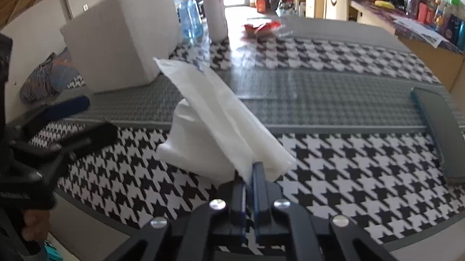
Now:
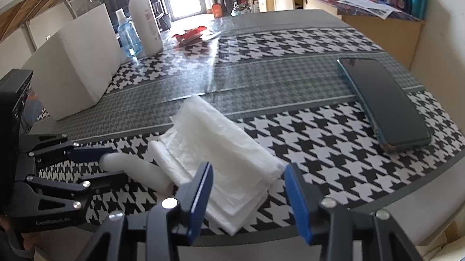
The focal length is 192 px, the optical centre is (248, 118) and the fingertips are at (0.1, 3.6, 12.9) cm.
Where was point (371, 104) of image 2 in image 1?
[438, 139]
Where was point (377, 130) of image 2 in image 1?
[444, 163]
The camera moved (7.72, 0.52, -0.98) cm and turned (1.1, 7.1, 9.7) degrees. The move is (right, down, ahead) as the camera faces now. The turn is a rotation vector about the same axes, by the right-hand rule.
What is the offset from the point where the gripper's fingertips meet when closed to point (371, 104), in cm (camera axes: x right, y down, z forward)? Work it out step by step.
Same point in image 1: (438, 139)
Lens distortion: too large to triangulate
Depth by eye ≈ 17.4 cm
Right of the camera ≈ 13.2 cm
Down from the camera ≈ -1.5 cm
From the fingertips = (right, down, depth) - fingertips = (13.2, -1.5, 17.4) - (0.1, 3.6, 12.9) = (13.1, -5.1, 4.5) cm
Would the fingertips close on that exact spot? no
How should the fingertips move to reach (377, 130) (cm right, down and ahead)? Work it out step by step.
Same point in image 1: (444, 163)
Lens distortion: too large to triangulate
Depth by eye ≈ 15.4 cm
Right of the camera ≈ 12.4 cm
Down from the camera ≈ 1.1 cm
From the fingertips = (right, down, depth) - fingertips = (12.4, 1.1, 15.4) - (0.1, 3.6, 12.9) = (12.3, -2.5, 2.5) cm
Would the fingertips close on that exact spot? no
